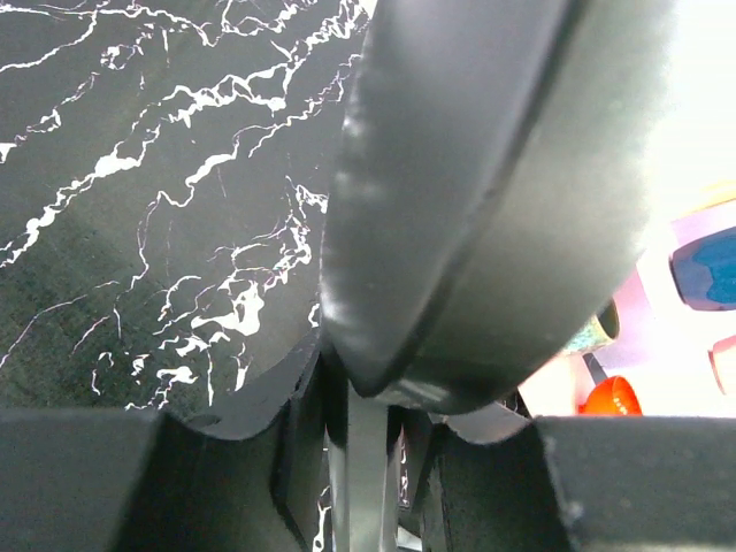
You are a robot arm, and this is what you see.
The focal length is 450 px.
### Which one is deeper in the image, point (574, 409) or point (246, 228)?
Point (574, 409)

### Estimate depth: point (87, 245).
25 cm

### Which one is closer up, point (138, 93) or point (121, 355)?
Point (121, 355)

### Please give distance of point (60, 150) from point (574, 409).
61 cm

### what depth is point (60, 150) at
26 cm

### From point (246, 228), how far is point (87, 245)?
11 cm

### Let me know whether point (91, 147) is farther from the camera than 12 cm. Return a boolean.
True

